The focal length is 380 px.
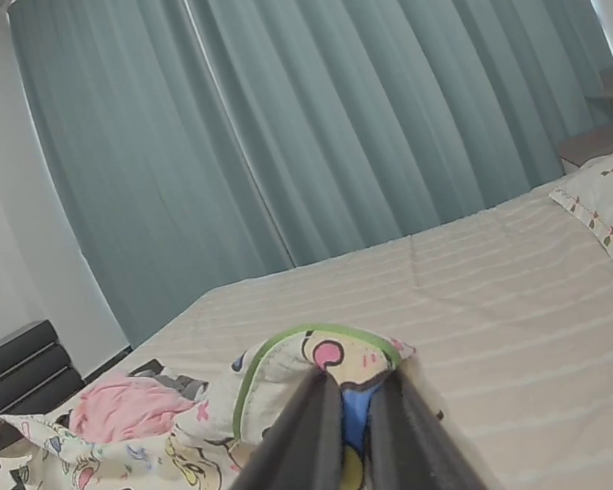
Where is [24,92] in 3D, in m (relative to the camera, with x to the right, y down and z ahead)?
(-2.202, -1.050, 2.397)

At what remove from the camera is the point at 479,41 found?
123.4 cm

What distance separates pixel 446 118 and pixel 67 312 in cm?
268.1

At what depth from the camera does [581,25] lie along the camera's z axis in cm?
105.7

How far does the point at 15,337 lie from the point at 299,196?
2105mm

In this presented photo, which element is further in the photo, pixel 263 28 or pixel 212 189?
pixel 212 189

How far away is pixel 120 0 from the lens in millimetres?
1773

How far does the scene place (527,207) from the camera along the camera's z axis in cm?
98.3

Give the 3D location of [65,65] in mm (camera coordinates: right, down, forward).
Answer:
(-1641, -1109, 2120)

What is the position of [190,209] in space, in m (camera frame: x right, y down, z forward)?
(-0.639, -0.182, 2.059)

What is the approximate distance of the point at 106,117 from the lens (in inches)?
82.86

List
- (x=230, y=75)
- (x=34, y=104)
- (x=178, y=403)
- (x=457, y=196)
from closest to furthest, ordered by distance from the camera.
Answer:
(x=178, y=403) < (x=457, y=196) < (x=230, y=75) < (x=34, y=104)

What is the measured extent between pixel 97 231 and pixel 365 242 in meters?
1.891

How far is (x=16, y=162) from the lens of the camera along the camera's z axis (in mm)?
2313

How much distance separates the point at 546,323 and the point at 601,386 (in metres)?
0.174

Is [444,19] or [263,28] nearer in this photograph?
[444,19]

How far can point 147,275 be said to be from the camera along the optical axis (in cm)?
241.4

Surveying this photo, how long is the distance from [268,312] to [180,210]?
3.631 ft

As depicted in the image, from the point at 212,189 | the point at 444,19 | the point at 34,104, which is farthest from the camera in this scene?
the point at 34,104

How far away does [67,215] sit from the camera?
2592 millimetres

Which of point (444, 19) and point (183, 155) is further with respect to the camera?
point (183, 155)

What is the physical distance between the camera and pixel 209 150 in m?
1.862

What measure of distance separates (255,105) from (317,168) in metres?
0.417
